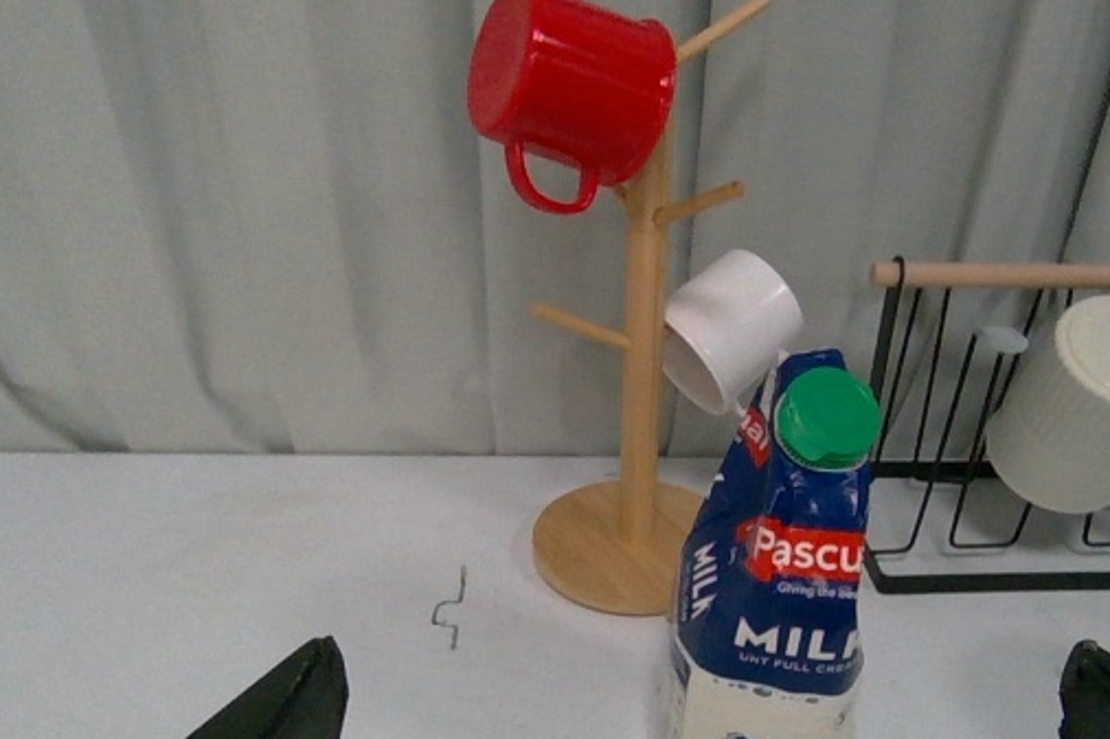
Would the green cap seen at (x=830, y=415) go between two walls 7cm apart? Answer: Yes.
